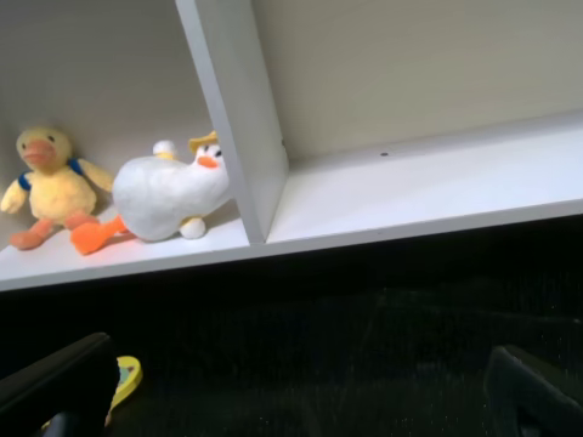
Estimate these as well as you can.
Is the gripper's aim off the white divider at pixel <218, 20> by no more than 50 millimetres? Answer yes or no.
No
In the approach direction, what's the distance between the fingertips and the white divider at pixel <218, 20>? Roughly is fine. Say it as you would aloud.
Two hundred forty-three millimetres
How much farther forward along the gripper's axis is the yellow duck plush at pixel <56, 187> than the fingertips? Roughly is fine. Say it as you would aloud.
Three hundred thirteen millimetres
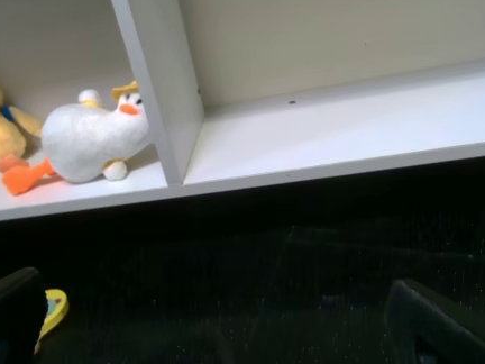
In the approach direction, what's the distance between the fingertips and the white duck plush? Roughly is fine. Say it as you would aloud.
Two hundred thirty-one millimetres
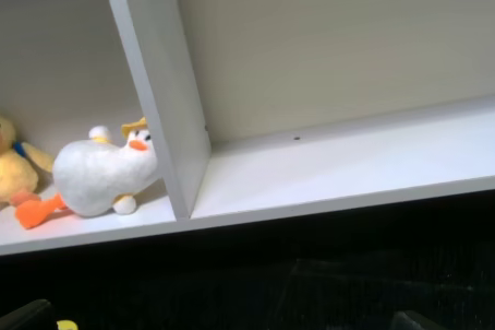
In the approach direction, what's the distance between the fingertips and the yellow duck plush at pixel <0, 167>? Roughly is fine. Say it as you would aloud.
Three hundred thirteen millimetres
